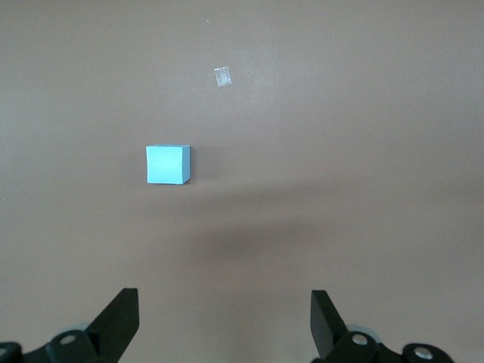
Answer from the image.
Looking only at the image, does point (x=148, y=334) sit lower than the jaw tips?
Yep.

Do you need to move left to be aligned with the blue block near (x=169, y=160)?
Yep.

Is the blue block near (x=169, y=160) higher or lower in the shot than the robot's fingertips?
Higher.

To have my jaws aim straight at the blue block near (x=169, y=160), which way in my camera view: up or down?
Up.

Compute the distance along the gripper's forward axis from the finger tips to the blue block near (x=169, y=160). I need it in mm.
Around 320 mm.

